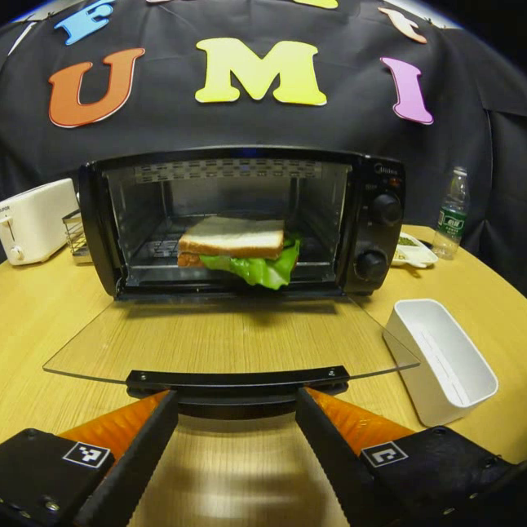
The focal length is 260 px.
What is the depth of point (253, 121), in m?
0.51
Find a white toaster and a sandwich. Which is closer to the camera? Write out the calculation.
White toaster: at (27, 214), depth: about 34.1 cm
Sandwich: at (245, 247), depth: about 25.2 cm
Depths: 25.2 < 34.1
Closer: sandwich
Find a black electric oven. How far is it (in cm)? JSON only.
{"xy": [328, 190], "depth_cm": 26.1}
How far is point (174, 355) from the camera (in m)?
0.25
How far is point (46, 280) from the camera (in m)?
0.36
